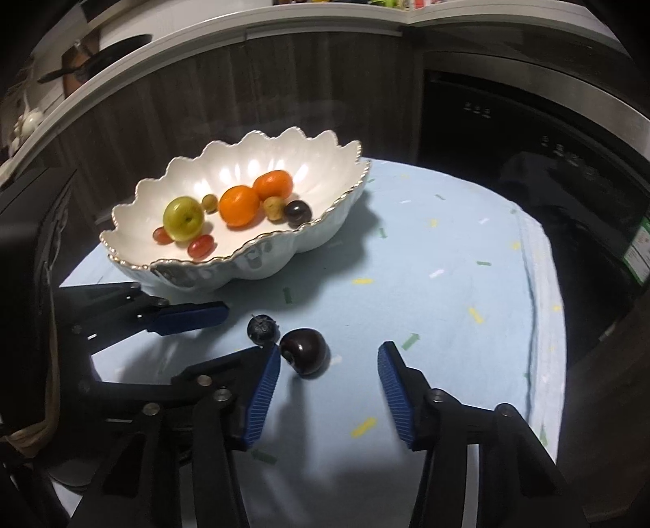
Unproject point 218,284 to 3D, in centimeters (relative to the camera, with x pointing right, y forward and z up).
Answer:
(-7.7, 16.4, -0.3)

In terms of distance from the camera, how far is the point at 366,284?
19.4cm

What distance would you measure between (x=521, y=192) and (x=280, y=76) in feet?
1.741

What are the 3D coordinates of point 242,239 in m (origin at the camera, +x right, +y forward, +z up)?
(-0.085, 0.236, 0.041)

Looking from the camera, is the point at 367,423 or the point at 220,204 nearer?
the point at 367,423

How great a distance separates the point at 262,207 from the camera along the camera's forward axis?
26.3cm

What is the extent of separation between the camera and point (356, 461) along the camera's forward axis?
107 mm

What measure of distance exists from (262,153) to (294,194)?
0.097 metres

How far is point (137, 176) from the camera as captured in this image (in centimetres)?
48.1

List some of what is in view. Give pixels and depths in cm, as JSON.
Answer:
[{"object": "dark cherry", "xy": [305, 351], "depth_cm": 13.8}]

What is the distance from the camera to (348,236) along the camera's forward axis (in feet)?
0.777

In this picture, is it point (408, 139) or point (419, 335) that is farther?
point (408, 139)

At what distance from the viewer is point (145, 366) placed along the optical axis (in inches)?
5.87

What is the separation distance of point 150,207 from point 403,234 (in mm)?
301

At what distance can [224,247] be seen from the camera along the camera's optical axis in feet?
0.748

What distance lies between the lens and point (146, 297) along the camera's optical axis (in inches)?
5.08

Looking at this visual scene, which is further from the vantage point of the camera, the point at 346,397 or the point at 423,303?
the point at 423,303

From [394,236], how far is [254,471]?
8.71 inches
